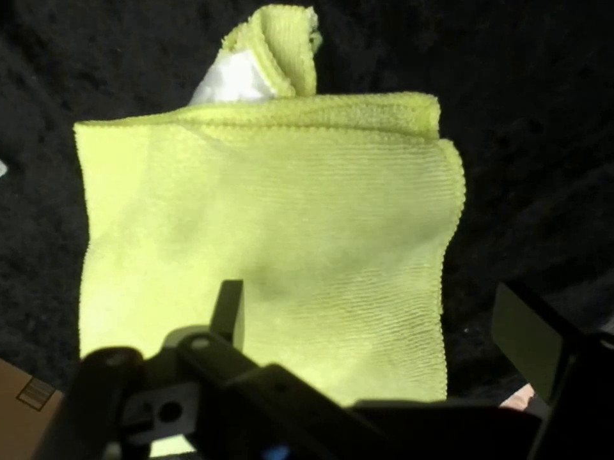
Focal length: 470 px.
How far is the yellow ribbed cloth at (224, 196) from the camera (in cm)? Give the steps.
Real size ≈ 14.7 cm
Endpoints: (84, 183), (459, 218)
Size in the image = √((459 − 84)² + (218 − 183)²) = 377 px
Depth = focal length × real size / size in the image = 470 × 14.7 / 377 = 18.3 cm
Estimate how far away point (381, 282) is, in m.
0.188
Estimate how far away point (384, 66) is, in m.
0.175
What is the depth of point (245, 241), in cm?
17.7
